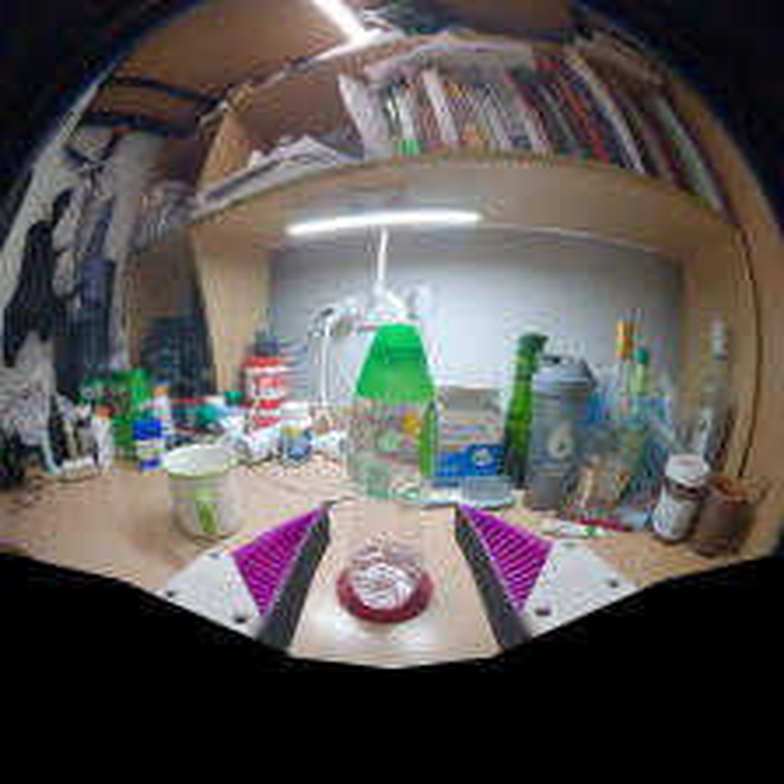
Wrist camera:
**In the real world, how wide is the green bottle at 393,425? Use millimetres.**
54 millimetres

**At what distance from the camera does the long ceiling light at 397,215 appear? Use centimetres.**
38.7 centimetres

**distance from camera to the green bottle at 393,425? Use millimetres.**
180 millimetres

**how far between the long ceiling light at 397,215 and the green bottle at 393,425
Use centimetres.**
34.0 centimetres

